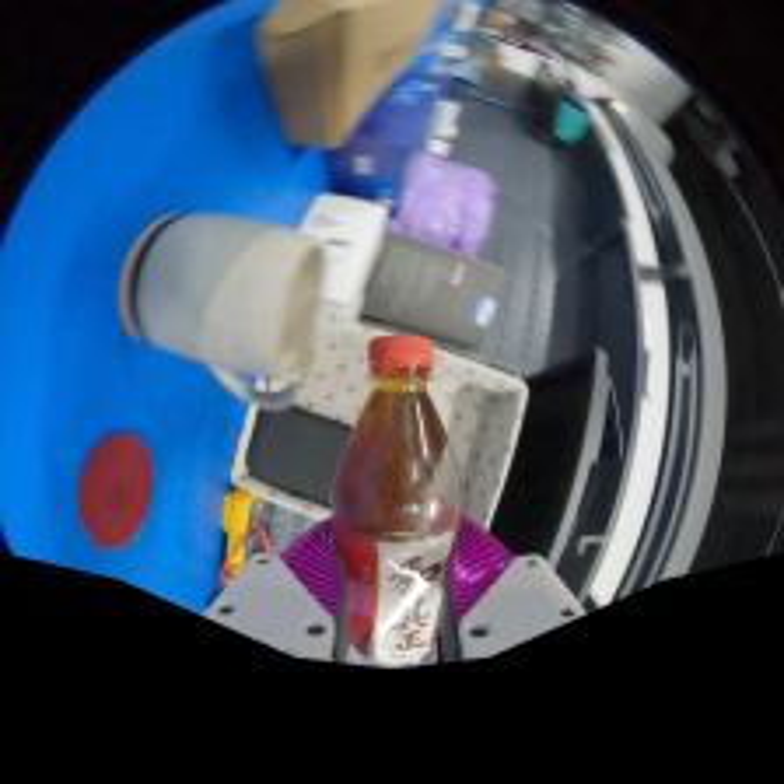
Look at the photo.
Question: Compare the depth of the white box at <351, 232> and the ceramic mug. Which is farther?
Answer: The white box

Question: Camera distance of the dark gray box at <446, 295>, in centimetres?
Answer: 43.3 cm

